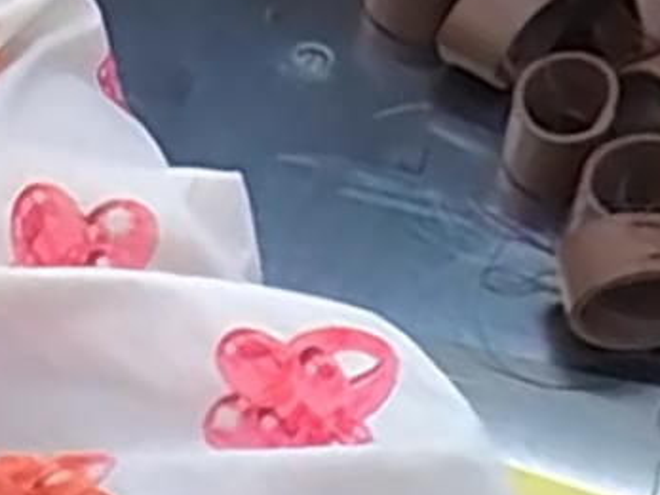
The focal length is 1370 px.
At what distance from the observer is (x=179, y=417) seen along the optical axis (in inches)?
7.92

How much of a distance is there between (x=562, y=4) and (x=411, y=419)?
0.185 metres

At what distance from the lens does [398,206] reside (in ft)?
1.067

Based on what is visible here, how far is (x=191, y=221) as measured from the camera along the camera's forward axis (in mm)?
217

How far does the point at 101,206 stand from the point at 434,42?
6.56 inches

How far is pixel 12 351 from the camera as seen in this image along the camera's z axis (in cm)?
19.6

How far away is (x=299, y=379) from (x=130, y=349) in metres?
0.026

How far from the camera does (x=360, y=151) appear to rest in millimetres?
334

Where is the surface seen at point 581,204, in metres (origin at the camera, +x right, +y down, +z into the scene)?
(0.054, -0.009, 0.303)

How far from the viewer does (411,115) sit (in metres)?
0.358

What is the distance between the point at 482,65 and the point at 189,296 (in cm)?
17.2

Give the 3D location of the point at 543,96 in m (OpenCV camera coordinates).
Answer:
(0.050, -0.035, 0.332)

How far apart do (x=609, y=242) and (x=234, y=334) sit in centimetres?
11.8

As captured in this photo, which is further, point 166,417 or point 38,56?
point 38,56

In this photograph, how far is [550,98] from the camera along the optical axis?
33.1cm

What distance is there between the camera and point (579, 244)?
0.294m

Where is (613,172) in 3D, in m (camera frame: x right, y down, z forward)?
(0.062, -0.016, 0.311)

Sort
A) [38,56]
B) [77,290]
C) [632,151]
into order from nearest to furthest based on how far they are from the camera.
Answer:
1. [77,290]
2. [38,56]
3. [632,151]

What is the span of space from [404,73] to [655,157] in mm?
77

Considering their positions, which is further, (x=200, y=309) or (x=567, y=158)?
(x=567, y=158)

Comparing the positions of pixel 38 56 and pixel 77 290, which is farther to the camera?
pixel 38 56

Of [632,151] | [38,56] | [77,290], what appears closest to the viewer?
[77,290]

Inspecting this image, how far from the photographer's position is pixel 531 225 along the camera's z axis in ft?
1.066
